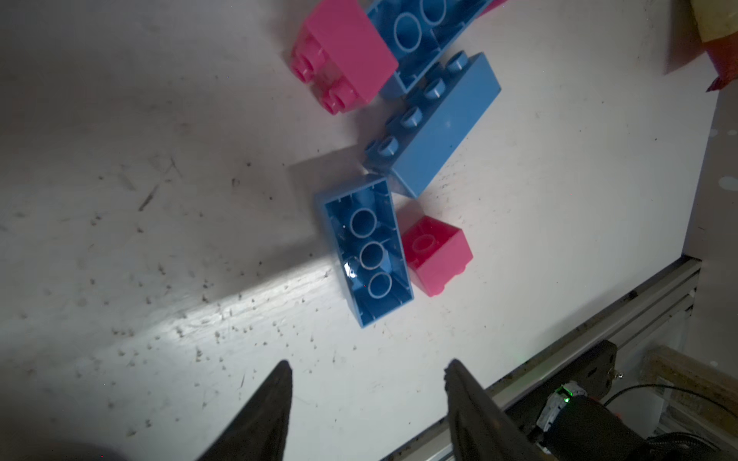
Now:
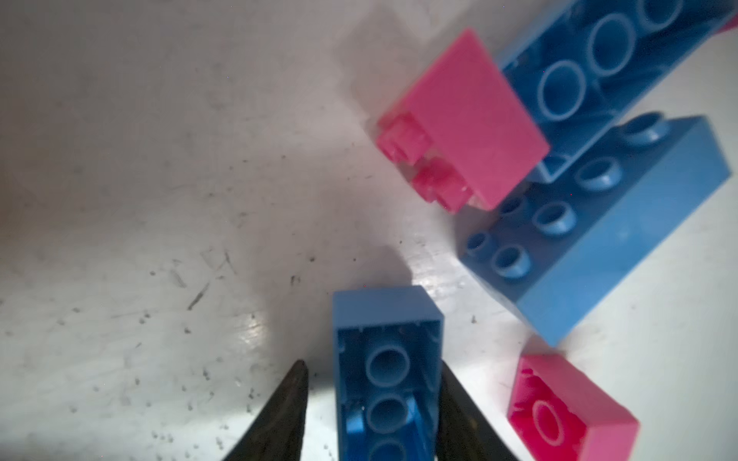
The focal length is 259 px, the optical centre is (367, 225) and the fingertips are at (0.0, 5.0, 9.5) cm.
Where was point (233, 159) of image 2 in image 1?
[171, 76]
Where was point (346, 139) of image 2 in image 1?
[268, 65]
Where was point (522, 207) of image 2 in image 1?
[395, 119]
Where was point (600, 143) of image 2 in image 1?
[434, 70]
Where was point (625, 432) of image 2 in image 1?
[464, 238]
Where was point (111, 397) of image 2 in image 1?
[65, 299]
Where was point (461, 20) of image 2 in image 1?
out of view
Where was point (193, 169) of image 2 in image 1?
[134, 83]
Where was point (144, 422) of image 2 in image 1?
[102, 320]
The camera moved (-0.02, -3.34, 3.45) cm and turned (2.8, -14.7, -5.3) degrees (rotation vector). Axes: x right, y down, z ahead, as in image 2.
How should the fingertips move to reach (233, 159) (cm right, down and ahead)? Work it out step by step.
Same point in image 1: (171, 76)
Lens distortion: small, but non-square pixels can throw off triangulation
Depth ≈ 7.9 cm
Right of the camera = (x - centre x) * depth / focal length = (233 - 367) * 7.9 / 259 = -4.1 cm
Down from the camera = (y - centre y) * depth / focal length = (159 - 225) * 7.9 / 259 = -2.0 cm
Offset = (right, down, depth) - fingertips = (-4.1, -2.0, 7.9) - (0.0, 5.0, 9.5) = (-4.1, -7.0, -1.6) cm
Would closing now pinch that exact spot? no
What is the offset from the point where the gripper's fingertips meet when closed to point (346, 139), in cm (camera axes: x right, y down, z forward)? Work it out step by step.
Same point in image 1: (268, 65)
Lens distortion: small, but non-square pixels can throw off triangulation
Depth ≈ 8.2 cm
Right of the camera ≈ -0.6 cm
Down from the camera ≈ -2.5 cm
Offset = (right, down, depth) - fingertips = (-0.6, -2.5, 8.2) - (0.0, 5.0, 9.5) = (-0.6, -7.5, -1.3) cm
Would closing now pinch that exact spot? no
